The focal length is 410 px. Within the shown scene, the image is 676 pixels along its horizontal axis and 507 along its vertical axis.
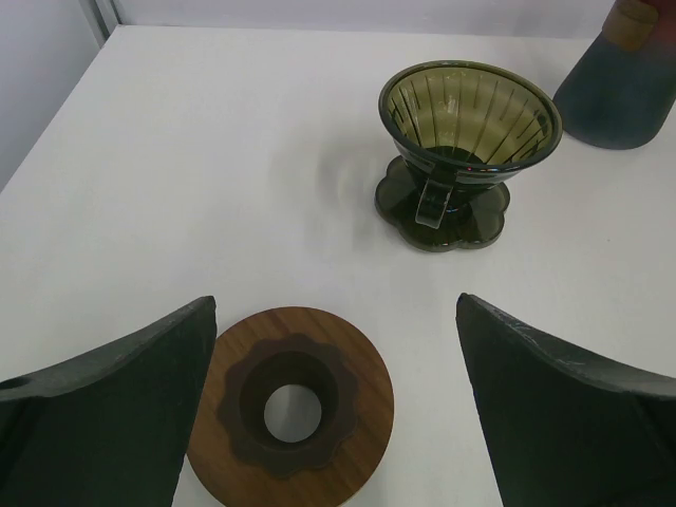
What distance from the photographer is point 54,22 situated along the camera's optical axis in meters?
0.41

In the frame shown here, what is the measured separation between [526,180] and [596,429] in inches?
11.36

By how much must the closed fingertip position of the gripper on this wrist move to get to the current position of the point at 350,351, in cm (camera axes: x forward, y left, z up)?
(5.9, -0.6, -3.0)

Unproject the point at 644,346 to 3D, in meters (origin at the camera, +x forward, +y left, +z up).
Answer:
(0.240, -0.178, -0.053)

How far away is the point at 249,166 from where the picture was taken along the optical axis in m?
0.33

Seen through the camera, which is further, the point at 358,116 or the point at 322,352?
the point at 358,116

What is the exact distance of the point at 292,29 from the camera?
1.564ft

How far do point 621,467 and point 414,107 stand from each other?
0.25 metres

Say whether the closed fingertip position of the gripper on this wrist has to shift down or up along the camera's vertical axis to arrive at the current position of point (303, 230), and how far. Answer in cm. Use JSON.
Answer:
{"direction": "up", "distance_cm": 3.6}

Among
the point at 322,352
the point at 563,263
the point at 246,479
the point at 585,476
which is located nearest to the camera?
the point at 585,476

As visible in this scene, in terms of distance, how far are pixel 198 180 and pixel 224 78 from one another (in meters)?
0.14

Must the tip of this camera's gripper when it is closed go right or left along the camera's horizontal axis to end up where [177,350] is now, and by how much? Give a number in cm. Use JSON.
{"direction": "left", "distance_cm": 4.4}

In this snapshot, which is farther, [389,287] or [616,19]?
[616,19]

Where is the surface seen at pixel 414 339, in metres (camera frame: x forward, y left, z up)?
(0.241, -0.043, -0.048)

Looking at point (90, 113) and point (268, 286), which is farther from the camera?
point (90, 113)

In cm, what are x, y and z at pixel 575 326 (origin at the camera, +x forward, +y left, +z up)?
(24.8, -14.1, -4.2)

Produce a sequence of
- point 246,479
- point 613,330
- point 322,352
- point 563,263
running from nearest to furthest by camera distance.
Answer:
point 246,479 < point 322,352 < point 613,330 < point 563,263

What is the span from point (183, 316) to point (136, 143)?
0.894ft

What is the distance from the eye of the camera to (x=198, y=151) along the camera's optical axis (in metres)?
0.33

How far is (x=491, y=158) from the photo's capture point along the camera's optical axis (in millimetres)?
279

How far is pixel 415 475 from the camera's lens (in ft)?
0.65

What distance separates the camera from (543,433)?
0.287ft

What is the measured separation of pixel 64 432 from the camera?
0.226 feet

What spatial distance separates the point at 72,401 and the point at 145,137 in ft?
1.06

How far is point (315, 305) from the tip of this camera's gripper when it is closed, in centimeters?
10.5

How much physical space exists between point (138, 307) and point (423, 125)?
0.718ft

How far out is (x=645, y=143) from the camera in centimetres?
34.6
